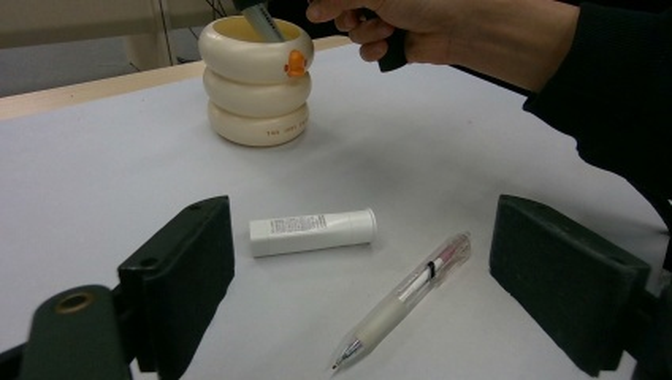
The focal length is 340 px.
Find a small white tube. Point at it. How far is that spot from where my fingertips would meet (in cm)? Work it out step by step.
Where the fingertips would meet: at (366, 209), depth: about 11.2 cm
Small white tube: at (313, 233), depth: about 23.6 cm
Ahead = object depth - fingertip depth = 23.6 - 11.2 = 12.4 cm
Right of the fingertips: about -2.5 cm
Down from the fingertips: about 2.4 cm
Distance = sqrt(ahead^2 + right^2 + down^2) = sqrt(12.4^2 + (-2.5)^2 + 2.4^2) = 12.9 cm
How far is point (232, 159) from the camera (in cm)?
32.0
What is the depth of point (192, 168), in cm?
30.4
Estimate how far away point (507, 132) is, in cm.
42.9
